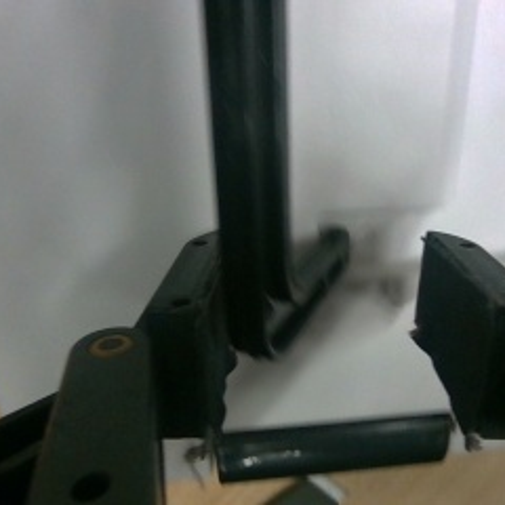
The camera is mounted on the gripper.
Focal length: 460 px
* **depth of the dark bar at <402, 440> (mm):** 131
* **the dark bar at <402, 440> major axis length (mm):** 68
